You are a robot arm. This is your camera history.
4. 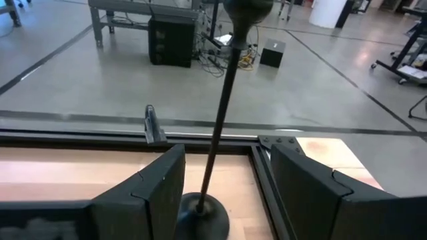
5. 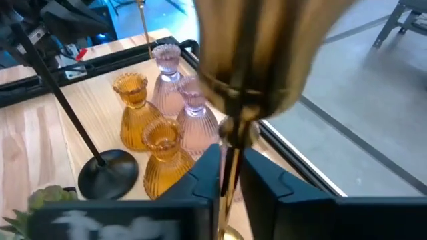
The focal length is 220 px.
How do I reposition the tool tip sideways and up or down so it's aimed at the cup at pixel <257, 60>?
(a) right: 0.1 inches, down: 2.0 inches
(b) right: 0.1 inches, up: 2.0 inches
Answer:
b
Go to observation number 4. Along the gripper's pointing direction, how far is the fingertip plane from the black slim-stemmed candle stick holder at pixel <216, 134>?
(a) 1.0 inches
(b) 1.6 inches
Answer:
b
